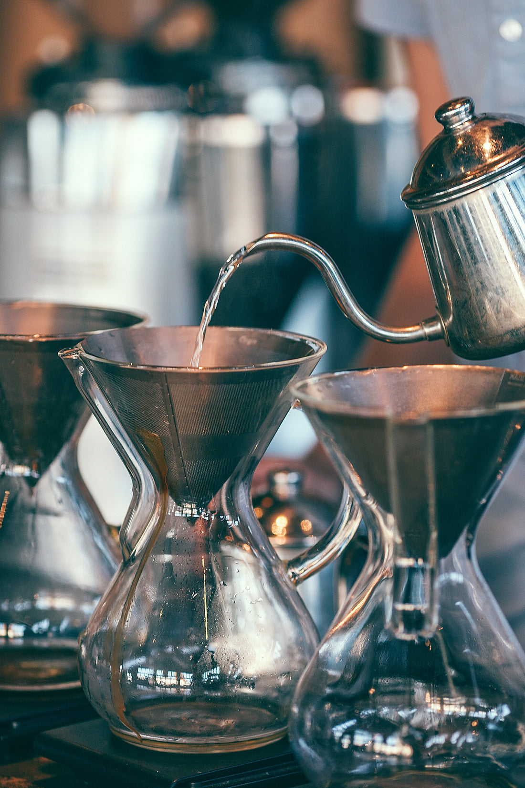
The mesh filter rim at <245, 368> or the stream of water pouring bigger?
a) the stream of water pouring b) the mesh filter rim
b)
How wide must the gripper open to fit around the perforated metal filter cone at <197, 399>?
a) 20.1 centimeters b) 10.2 centimeters
b)
how wide would u say the curved goose neck spout at <343, 291> is
a) 4.1 centimeters b) 2.1 centimeters c) 1.0 centimeters d) 8.2 centimeters
c)
Give me the width of the glass carafe at <196, 540>, please.
a) 11.7 centimeters b) 7.3 centimeters c) 4.6 centimeters
a)
Judging by the image, how wide do you think the stream of water pouring is? (in centimeters)
0.5 centimeters
The glass carafe at <196, 540> length?
a) 87.3 centimeters b) 21.6 centimeters c) 43.4 centimeters d) 175.4 centimeters
b)
In three-dimensional space, how far apart are the glass carafe at <196, 540> and the mesh filter rim at <245, 368>?
a) 18.5 centimeters b) 10.1 centimeters
b)
What is the Euclidean distance between the perforated metal filter cone at <197, 399> and the stream of water pouring at <215, 299>?
a) 4.2 centimeters b) 10.8 centimeters c) 6.7 centimeters
b)
